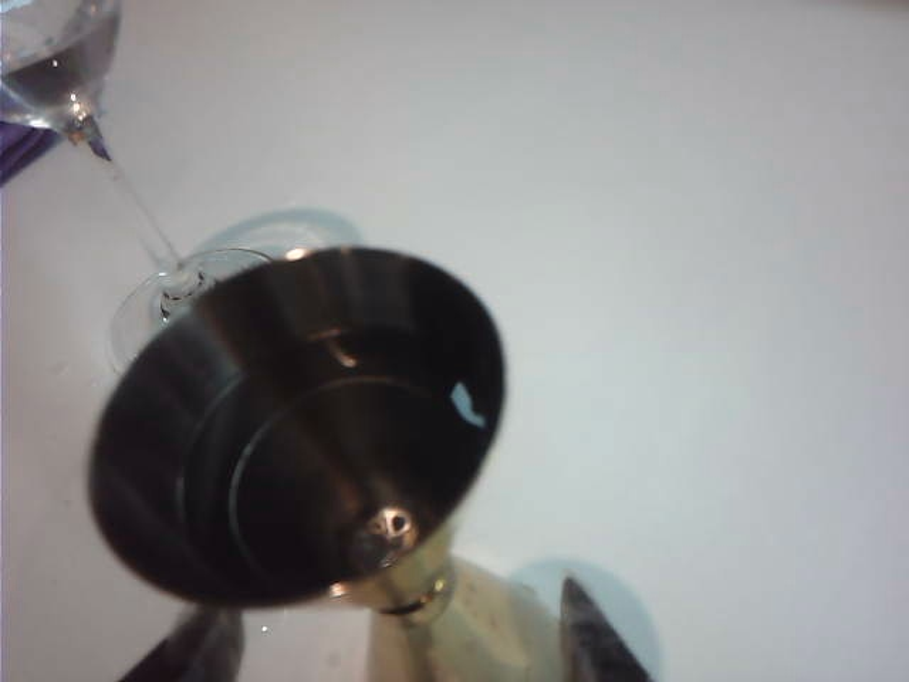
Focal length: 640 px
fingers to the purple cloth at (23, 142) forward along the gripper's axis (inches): 11.8
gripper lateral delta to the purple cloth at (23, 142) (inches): left 9.6
